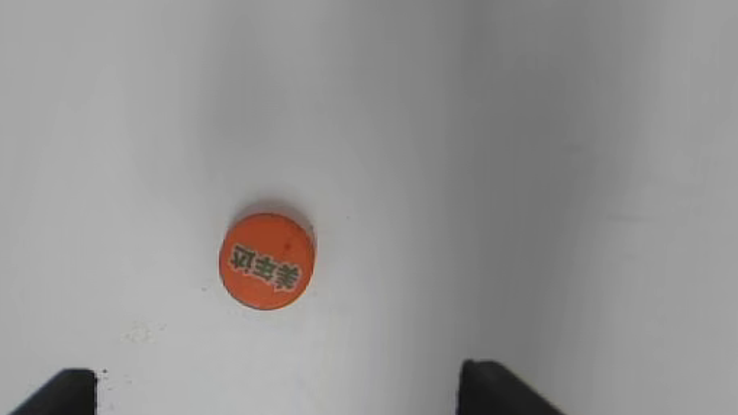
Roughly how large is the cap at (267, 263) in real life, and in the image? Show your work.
Actual span ≈ 2.9 cm
Opposite edges: (267, 212), (267, 309)
Span in pixels = 309 − 212 = 97 px
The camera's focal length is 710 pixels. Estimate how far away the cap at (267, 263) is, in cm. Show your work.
Depth = focal length × actual span ÷ span in pixels = 710 × 2.9 ÷ 97 = 21.2 cm
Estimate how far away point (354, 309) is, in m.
0.224
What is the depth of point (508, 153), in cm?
21.0
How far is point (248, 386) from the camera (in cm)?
23.3
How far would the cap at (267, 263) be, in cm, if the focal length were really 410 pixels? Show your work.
Depth = focal length × actual span ÷ span in pixels = 410 × 2.9 ÷ 97 = 12.3 cm
